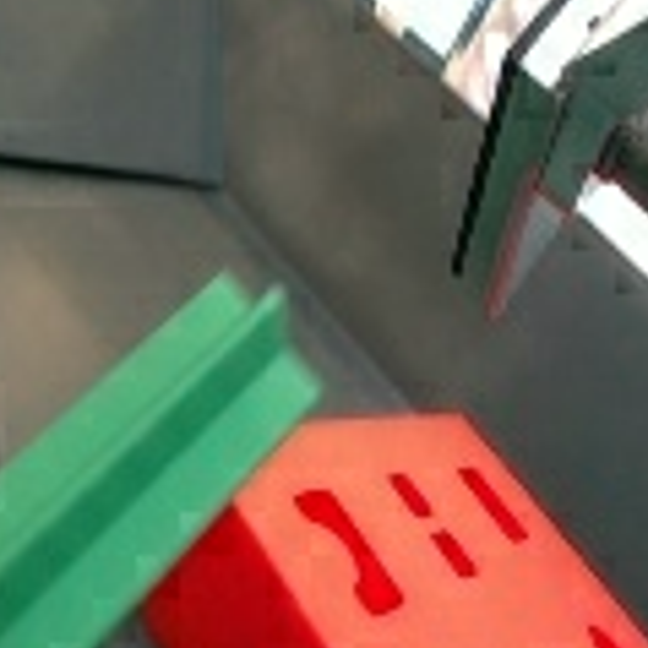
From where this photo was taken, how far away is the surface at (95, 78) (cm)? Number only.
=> 50.9
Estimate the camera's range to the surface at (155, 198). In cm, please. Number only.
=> 54.6
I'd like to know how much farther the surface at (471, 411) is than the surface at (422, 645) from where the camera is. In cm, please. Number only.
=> 28.9
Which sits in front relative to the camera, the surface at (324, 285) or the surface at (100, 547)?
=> surface at (100, 547)
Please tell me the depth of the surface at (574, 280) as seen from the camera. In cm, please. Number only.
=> 56.8
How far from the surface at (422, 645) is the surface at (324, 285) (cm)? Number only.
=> 33.9
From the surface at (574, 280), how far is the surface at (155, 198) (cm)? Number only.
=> 27.6
